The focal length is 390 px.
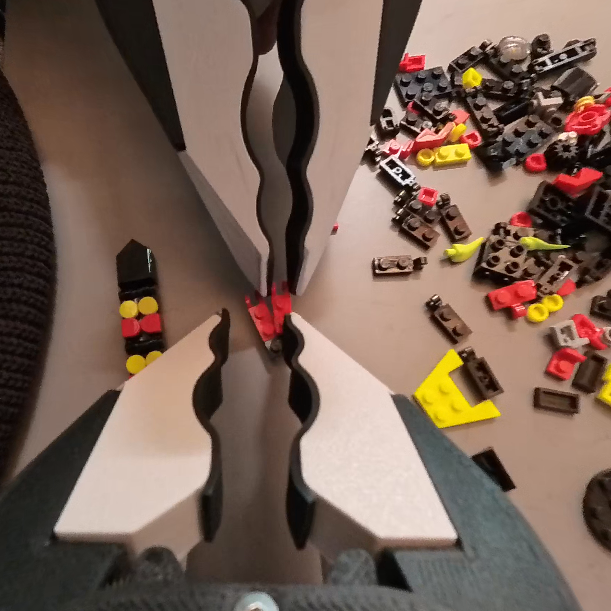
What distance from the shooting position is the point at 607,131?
0.215 meters

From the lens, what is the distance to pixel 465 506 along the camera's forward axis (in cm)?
6.8

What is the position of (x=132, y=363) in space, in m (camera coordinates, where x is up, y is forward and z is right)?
(-0.024, 0.148, -0.071)

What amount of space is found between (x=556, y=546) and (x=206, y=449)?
14.9cm

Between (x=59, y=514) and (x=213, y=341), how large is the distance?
64 mm

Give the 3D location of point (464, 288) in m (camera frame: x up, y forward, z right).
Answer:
(0.006, 0.182, 0.068)

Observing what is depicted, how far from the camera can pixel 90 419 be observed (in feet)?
0.255

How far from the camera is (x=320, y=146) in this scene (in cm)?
13.4

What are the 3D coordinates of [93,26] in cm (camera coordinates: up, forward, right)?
(15.2, 21.9, -11.8)

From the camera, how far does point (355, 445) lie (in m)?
0.078

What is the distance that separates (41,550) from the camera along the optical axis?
52 millimetres

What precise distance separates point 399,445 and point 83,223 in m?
0.173

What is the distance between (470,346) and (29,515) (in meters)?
0.165

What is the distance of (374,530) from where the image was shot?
2.44 inches

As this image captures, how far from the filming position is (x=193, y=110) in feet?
0.382

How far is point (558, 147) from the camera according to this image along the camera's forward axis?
7.90 inches
